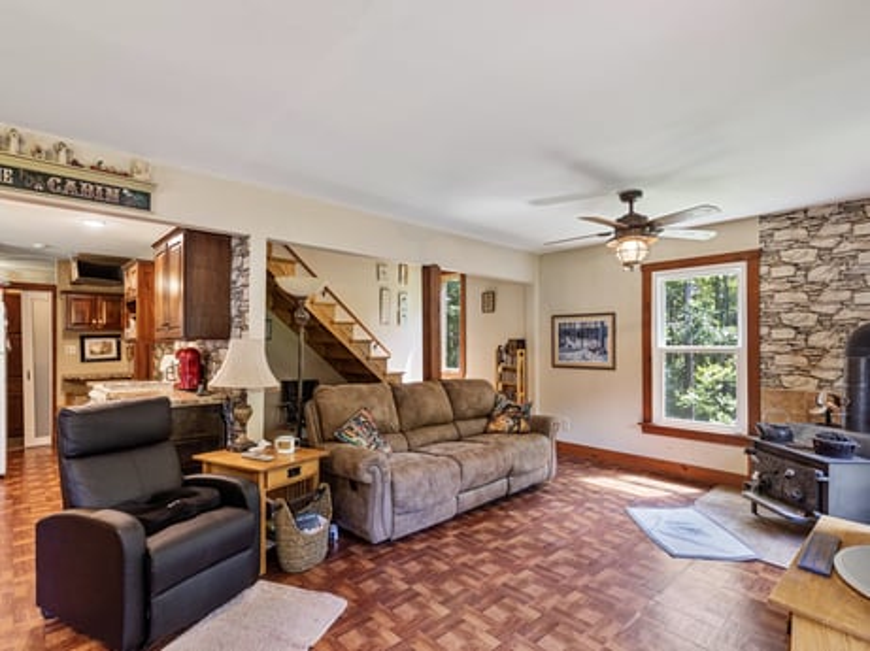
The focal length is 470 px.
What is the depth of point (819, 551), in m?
1.823
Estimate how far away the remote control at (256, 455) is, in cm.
297.9
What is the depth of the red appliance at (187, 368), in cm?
398.2
